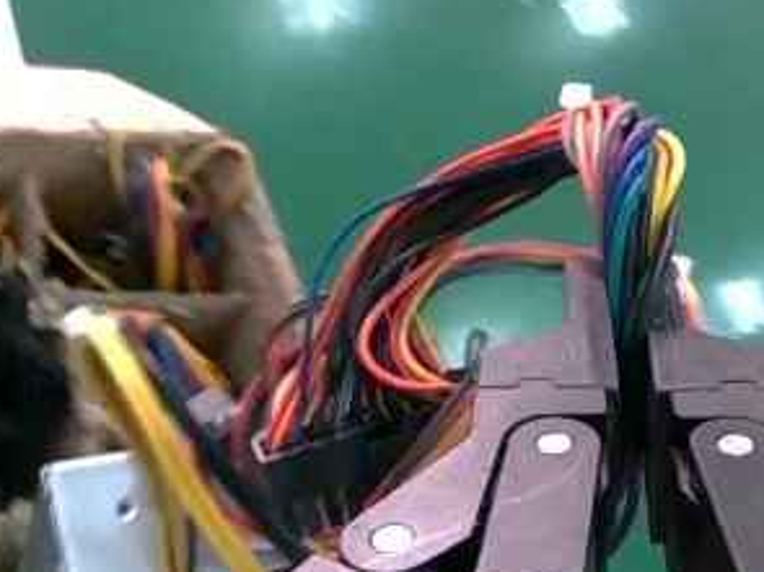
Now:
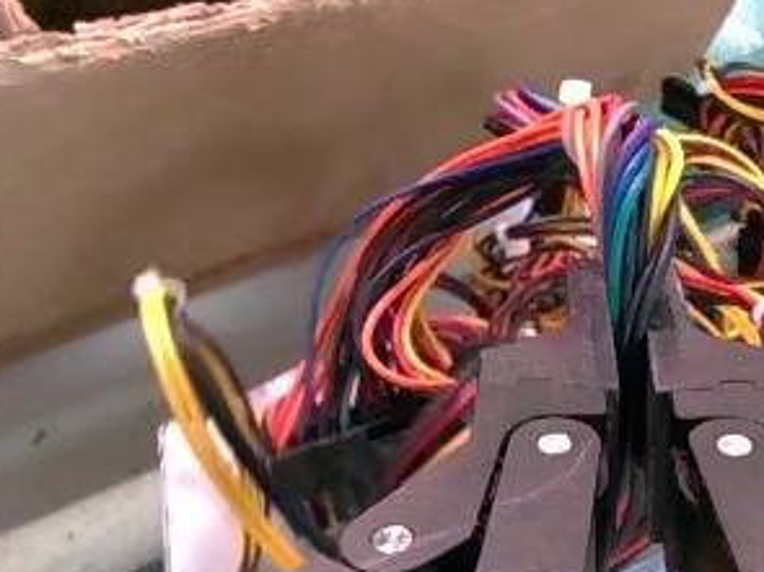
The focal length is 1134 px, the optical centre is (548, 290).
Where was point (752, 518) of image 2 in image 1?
on the gripper
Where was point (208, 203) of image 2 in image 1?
out of view
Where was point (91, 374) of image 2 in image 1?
out of view
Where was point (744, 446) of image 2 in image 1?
on the gripper
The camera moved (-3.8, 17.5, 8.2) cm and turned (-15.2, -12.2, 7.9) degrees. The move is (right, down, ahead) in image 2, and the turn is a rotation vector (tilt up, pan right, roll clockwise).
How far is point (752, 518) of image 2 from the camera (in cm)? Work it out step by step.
Same point in image 1: it moves with the camera, so can't triangulate
Depth by eye: about 10.4 cm
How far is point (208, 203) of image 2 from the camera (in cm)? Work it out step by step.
Same point in image 1: out of view, so can't triangulate
Depth by eye: about 37.7 cm
